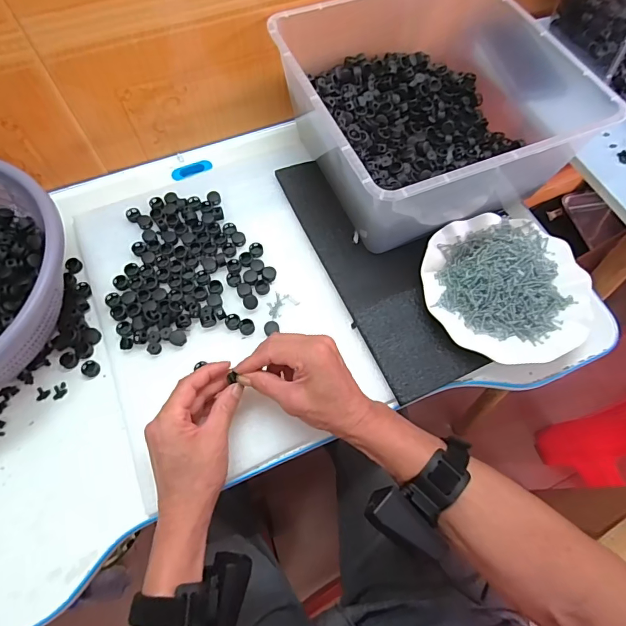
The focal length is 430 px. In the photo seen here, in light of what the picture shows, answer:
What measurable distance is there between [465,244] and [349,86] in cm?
25.2

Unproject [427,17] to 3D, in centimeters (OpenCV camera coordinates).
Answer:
(16.1, -41.4, 58.3)

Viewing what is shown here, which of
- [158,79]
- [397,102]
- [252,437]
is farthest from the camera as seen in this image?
[397,102]

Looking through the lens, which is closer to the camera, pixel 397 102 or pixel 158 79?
pixel 158 79

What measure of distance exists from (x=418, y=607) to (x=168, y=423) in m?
0.328

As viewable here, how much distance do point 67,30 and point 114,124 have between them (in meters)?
0.116

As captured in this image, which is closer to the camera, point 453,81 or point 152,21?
point 152,21

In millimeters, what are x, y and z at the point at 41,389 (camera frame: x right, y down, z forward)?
(-291, 81, 467)

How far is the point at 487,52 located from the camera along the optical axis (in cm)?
58.8

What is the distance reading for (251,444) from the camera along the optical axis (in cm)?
44.1

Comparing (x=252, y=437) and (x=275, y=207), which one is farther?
(x=275, y=207)

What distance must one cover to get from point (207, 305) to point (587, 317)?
419 mm

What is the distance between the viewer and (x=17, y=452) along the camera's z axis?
1.458 ft

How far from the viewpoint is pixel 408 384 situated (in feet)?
1.472

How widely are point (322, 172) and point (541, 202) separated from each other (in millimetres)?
1119

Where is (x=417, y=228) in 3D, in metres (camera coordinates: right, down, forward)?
(0.124, -0.100, 0.500)

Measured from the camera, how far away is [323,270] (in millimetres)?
516

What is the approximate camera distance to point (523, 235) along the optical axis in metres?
0.496

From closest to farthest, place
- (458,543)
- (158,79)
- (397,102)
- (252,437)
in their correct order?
(458,543), (252,437), (158,79), (397,102)

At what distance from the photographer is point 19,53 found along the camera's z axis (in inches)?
16.93

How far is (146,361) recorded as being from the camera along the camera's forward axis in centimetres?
46.8

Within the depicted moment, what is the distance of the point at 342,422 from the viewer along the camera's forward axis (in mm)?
391

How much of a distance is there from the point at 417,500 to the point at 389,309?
0.656 ft
